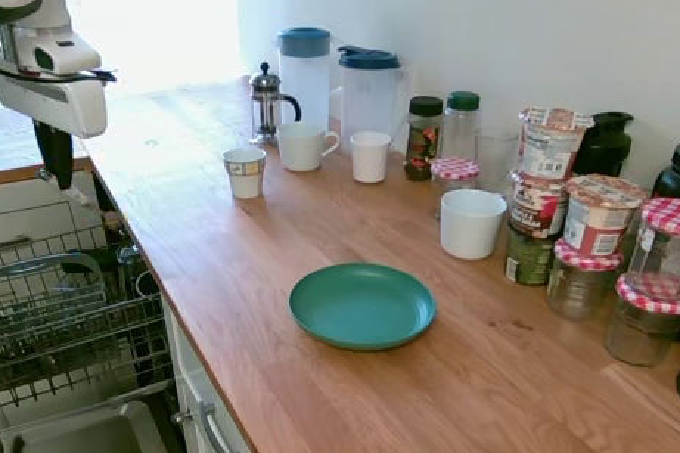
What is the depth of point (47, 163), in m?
0.818
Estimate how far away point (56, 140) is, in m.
0.782
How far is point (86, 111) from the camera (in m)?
0.717
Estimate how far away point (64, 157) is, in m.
0.804
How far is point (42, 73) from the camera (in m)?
0.710
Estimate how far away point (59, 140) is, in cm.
78.5
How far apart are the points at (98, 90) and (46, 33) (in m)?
0.085
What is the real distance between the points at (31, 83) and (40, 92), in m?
0.023
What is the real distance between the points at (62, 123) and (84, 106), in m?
0.053
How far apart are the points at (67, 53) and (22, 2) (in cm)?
6.9
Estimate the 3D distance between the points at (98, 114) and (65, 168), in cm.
12.7
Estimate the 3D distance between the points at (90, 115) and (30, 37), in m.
0.108
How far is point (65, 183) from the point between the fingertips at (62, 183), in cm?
1.2
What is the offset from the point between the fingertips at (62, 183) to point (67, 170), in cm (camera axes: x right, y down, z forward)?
1.5, -1.6, -1.9
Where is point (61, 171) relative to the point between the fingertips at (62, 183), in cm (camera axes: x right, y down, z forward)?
0.9, -1.2, -2.6
